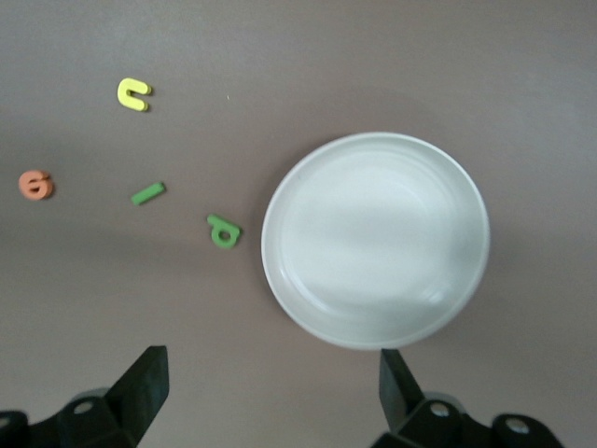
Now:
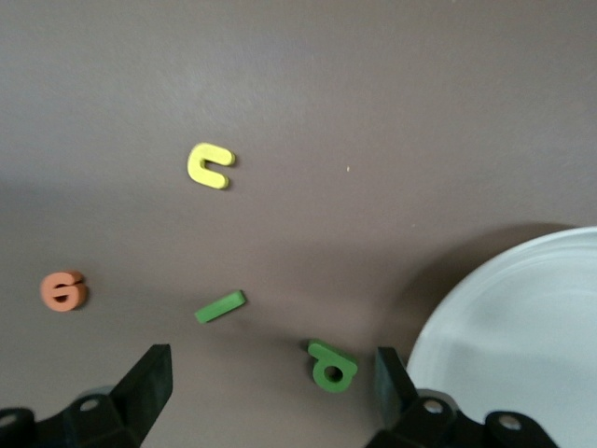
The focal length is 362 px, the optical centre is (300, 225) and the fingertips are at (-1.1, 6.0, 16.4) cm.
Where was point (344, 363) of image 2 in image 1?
[231, 228]
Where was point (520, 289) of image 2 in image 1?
[324, 174]
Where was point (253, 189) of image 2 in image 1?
[165, 111]
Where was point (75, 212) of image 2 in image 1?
[38, 128]
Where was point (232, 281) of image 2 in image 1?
[155, 175]
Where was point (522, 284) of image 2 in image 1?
[326, 170]
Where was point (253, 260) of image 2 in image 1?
[168, 161]
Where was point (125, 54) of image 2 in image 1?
[64, 8]
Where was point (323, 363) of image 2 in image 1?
[217, 229]
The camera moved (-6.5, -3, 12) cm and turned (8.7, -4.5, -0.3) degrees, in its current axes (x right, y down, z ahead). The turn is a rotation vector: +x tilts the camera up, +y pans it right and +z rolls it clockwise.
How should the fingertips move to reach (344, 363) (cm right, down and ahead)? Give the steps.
In image 1: (231, 228)
Lens distortion: small
Without the rotation = (231, 228) rotated by (-8.7, 4.5, 0.3) degrees = (259, 283)
Shift in x = 259 − 344 = -85 px
Pixels from centre = 259 − 300 = -41 px
Depth = (focal length × move right − pixels from centre × move ahead) / shift = (362 × (-6.5) − (-41) × 12) / (-85) = (-2353 − (-492)) / (-85) = -1861 / (-85) = 21.9 cm
Right of the camera = (x − centre x) × depth / focal length = (344 − 300) × 21.9 / 362 = 2.7 cm
Down from the camera = (y − centre y) × depth / focal length = (363 − 225) × 21.9 / 362 = 8.3 cm
From the fingertips = (right, down, depth) − fingertips = (2.7, 8.3, 21.9) − (-1.1, 6.0, 16.4) = (3.8, 2.3, 5.5) cm
If I closed now, would that point be between the fingertips? no
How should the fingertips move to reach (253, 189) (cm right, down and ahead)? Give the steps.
In image 1: (165, 111)
Lens distortion: small
Without the rotation = (165, 111) rotated by (-8.7, 4.5, 0.3) degrees = (201, 171)
Shift in x = 201 − 253 = -52 px
Pixels from centre = 201 − 300 = -99 px
Depth = (focal length × move right − pixels from centre × move ahead) / shift = (362 × (-6.5) − (-99) × 12) / (-52) = (-2353 − (-1188)) / (-52) = -1165 / (-52) = 22.4 cm
Right of the camera = (x − centre x) × depth / focal length = (253 − 300) × 22.4 / 362 = -2.9 cm
Down from the camera = (y − centre y) × depth / focal length = (189 − 225) × 22.4 / 362 = -2.2 cm
From the fingertips = (right, down, depth) − fingertips = (-2.9, -2.2, 22.4) − (-1.1, 6.0, 16.4) = (-1.8, -8.2, 6.0) cm
If I closed now, would that point be between the fingertips? no
